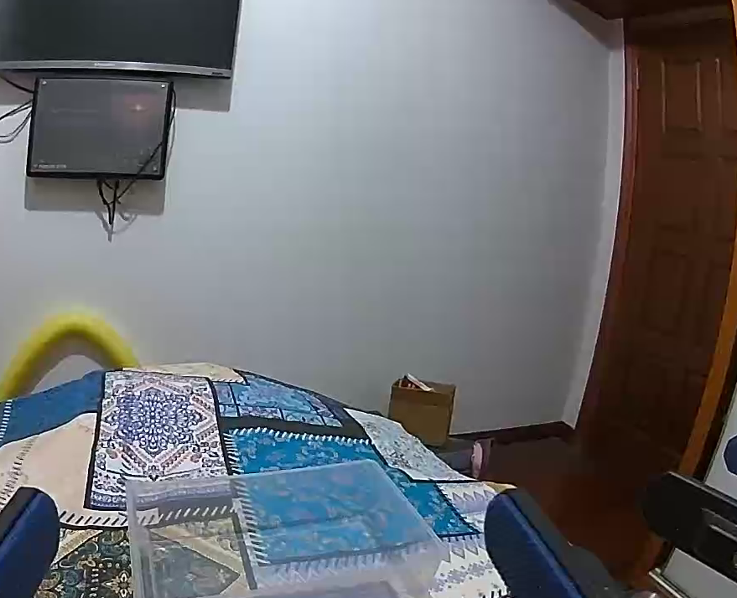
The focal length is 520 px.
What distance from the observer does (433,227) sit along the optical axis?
1.81 metres

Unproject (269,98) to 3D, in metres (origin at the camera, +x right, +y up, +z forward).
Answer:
(-0.279, 0.615, 1.469)

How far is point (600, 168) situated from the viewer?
2.15m

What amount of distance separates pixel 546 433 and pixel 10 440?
2.26m

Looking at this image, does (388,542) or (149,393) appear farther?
(149,393)

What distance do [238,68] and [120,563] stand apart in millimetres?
1392

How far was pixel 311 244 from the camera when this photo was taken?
1.62 meters

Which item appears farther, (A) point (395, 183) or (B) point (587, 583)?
(A) point (395, 183)

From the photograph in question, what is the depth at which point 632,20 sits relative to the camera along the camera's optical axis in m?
1.92

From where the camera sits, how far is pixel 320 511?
533 mm

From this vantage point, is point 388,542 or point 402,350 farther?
point 402,350

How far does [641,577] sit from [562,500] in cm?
65.4

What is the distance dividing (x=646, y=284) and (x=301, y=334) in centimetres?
146.3

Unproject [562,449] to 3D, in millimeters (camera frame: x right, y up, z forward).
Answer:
(935, -676, 2246)

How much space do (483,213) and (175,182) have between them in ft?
3.61

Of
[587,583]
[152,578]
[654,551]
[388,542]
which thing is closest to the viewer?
[587,583]

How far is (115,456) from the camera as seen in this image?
1.793 ft

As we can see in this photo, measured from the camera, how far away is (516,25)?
181.6 centimetres

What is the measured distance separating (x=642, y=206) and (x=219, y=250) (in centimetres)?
174.1

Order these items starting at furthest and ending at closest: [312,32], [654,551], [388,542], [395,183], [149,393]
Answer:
[395,183]
[312,32]
[654,551]
[149,393]
[388,542]

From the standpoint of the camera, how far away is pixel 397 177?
170.7 cm

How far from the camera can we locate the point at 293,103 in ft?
4.94

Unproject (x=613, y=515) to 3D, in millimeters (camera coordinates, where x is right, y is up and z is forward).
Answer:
(1004, -809, 1749)
